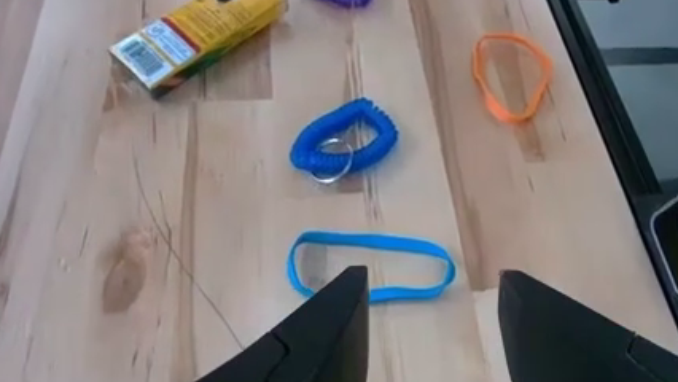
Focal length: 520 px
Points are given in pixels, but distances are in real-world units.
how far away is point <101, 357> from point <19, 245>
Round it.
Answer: About 7 centimetres.
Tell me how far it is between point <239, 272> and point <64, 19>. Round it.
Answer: About 20 centimetres.
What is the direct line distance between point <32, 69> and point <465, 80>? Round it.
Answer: About 24 centimetres.
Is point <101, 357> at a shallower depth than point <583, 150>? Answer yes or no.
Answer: Yes.
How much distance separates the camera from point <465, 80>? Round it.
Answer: About 30 centimetres.
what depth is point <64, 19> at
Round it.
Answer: About 32 centimetres.
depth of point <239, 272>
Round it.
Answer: About 24 centimetres.
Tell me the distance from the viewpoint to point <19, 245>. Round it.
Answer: About 24 centimetres.
